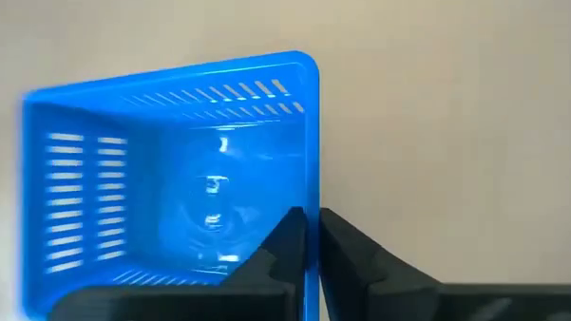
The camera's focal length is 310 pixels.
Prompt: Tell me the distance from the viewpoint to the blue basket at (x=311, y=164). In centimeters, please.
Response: 10.4cm.

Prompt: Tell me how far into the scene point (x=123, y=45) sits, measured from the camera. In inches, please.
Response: 9.1in.

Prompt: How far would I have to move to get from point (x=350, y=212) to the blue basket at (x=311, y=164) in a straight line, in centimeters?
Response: 12.5cm.

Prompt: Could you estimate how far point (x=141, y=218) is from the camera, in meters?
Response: 0.210m.

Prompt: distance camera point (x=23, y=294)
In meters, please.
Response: 0.150m.

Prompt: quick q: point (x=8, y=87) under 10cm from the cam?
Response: Nope.

